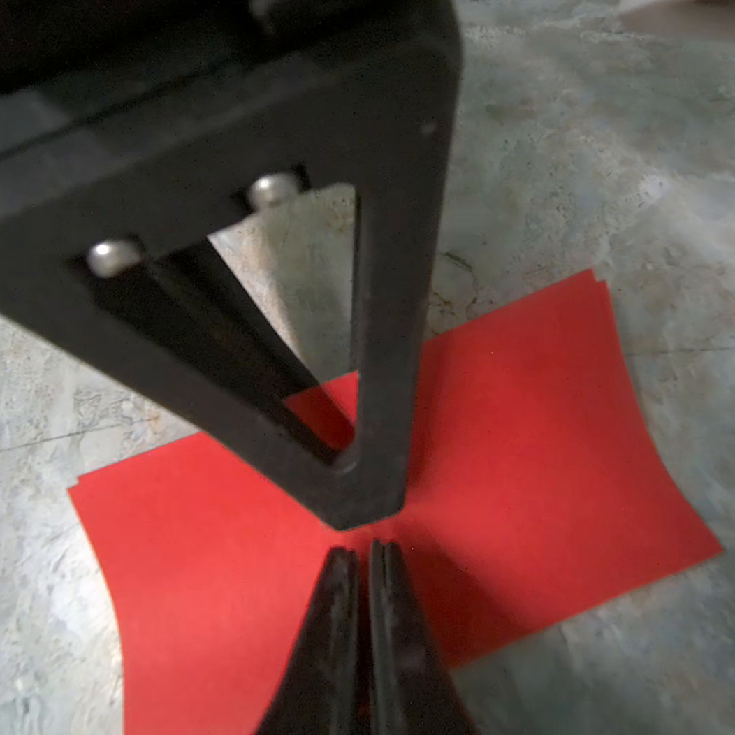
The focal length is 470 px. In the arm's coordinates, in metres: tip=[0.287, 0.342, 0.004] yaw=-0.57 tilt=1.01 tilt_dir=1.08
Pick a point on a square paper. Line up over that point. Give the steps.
Square paper: at (529, 448)
Where the gripper would land: (357, 579)
Offset right in the image ≈ 0.037 m
Offset up in the image ≈ 0.024 m
Image right, in the arm's axes = (cos(yaw), sin(yaw)) = (cos(-0.57), sin(-0.57)) = (0.842, -0.540)
Image up, in the arm's axes = (-sin(yaw), cos(yaw)) = (0.540, 0.842)
Move = offset right × image right + offset up × image up = 0.037 × (0.842, -0.540) + 0.024 × (0.540, 0.842) = (0.044, 0.000) m
New position = tip + move = (0.287, 0.342) + (0.044, 0.000) = (0.331, 0.342) m
Length of the move = √(0.044² + 0.000²) = 0.044 m
Lined up already (within 0.02 m)? 0.044 ≥ 0.02, so no
